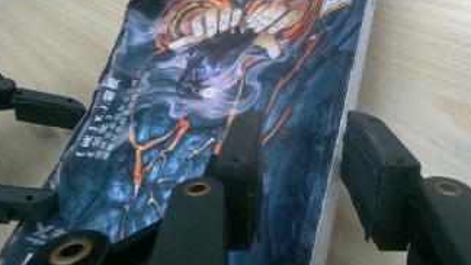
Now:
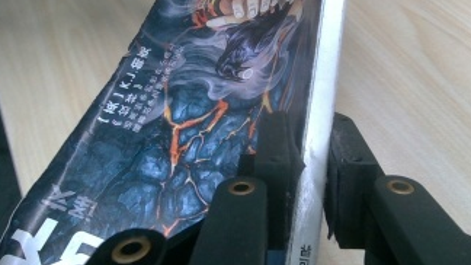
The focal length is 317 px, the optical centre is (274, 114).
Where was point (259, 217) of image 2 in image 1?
on the gripper
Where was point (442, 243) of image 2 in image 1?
on the gripper
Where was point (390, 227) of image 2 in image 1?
on the gripper
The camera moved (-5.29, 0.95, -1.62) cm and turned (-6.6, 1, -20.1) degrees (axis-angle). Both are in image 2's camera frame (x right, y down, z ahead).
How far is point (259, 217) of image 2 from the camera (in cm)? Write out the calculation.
Same point in image 1: it moves with the camera, so can't triangulate
Estimated depth ≈ 6.1 cm
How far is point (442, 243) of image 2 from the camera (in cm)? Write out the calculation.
Same point in image 1: it moves with the camera, so can't triangulate
Estimated depth ≈ 5.3 cm
